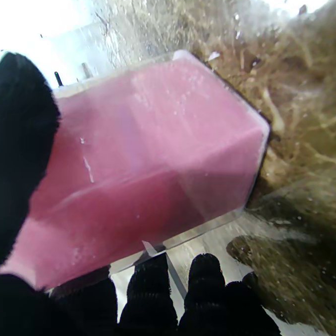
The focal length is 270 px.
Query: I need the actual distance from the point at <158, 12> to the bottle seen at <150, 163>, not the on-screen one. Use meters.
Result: ~0.093 m
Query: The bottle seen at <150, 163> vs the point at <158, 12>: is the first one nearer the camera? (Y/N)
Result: Y
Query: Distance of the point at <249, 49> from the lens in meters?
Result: ~0.089 m
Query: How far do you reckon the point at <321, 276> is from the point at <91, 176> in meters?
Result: ~0.086 m
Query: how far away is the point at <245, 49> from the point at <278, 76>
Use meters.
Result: ~0.015 m
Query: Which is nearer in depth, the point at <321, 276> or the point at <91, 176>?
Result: the point at <91, 176>
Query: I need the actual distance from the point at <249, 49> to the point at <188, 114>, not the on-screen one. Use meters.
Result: ~0.027 m
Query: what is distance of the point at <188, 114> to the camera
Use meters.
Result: ~0.090 m
